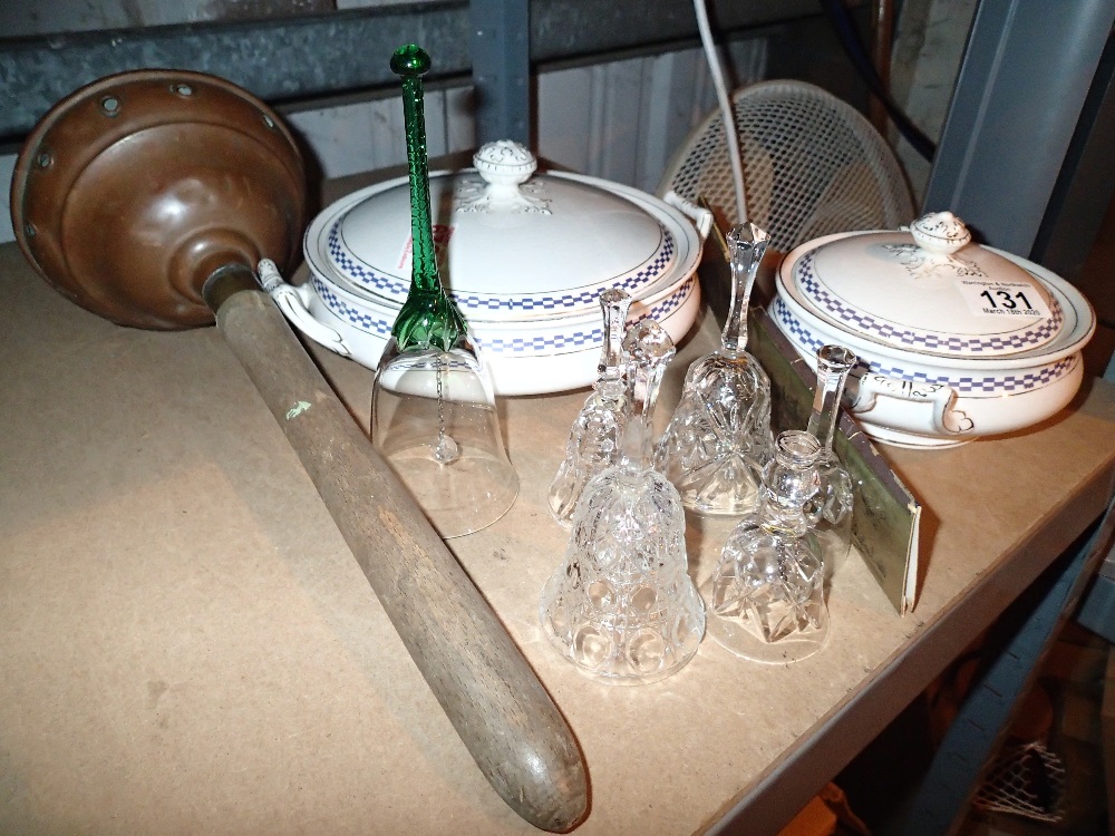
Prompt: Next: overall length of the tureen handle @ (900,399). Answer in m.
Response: I'd put the tureen handle @ (900,399) at 0.064 meters.

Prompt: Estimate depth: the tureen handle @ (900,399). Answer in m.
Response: Close to 0.574 meters.

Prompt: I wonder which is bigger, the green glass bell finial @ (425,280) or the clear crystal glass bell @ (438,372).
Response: Larger one: the clear crystal glass bell.

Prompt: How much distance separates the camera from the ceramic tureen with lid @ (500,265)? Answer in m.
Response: It's roughly 0.587 meters from the lens.

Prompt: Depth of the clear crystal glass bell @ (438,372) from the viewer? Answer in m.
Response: About 0.592 meters from the camera.

